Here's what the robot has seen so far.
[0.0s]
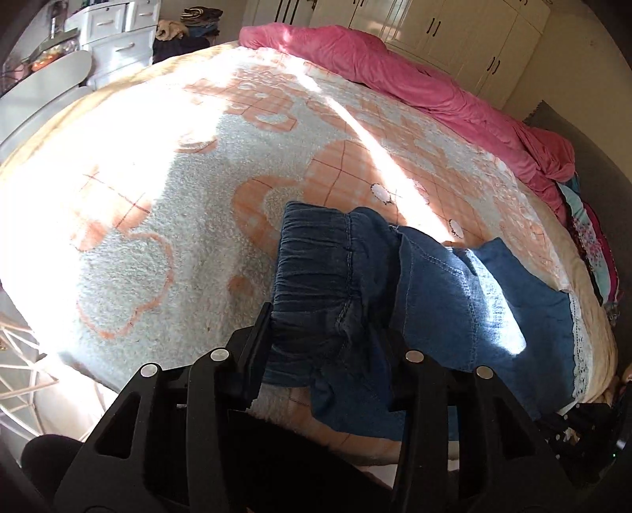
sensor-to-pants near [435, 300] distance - 0.17 metres
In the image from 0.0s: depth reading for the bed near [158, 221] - 0.16 metres
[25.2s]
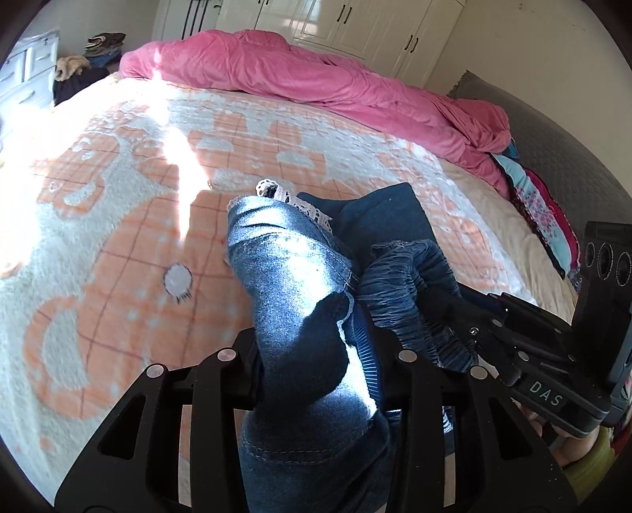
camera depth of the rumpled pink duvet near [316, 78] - 0.59 metres
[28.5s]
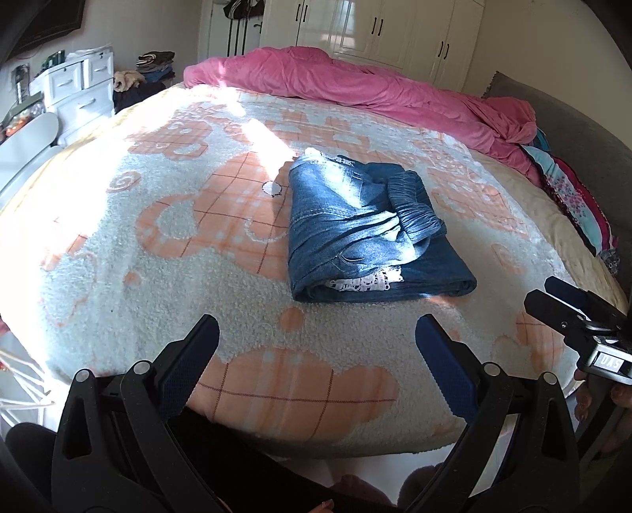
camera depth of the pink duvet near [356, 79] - 0.71 metres
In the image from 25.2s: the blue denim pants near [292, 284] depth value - 0.10 metres
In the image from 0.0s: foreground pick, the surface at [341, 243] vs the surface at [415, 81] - the surface at [341, 243]
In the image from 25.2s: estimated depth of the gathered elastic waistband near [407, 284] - 0.13 metres
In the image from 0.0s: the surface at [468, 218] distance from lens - 0.31 metres
